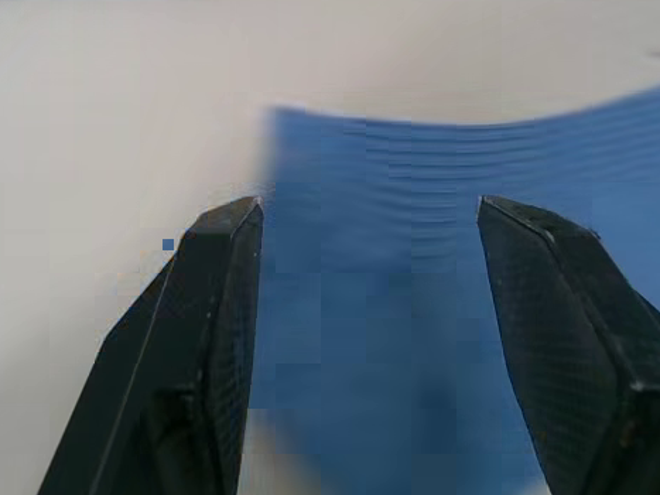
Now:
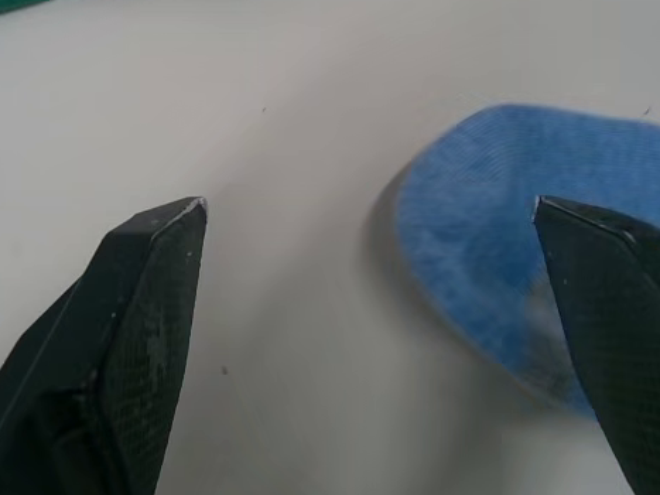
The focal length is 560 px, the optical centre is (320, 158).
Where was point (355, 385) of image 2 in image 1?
hidden
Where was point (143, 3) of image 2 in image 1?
out of view
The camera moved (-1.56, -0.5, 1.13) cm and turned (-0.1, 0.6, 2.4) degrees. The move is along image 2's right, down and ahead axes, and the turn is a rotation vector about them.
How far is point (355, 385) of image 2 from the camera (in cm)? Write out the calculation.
Match in image 1: hidden, so can't triangulate
Estimated depth ≈ 11.2 cm
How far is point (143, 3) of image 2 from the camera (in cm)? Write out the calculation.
Match in image 1: out of view, so can't triangulate
Estimated depth ≈ 15.8 cm
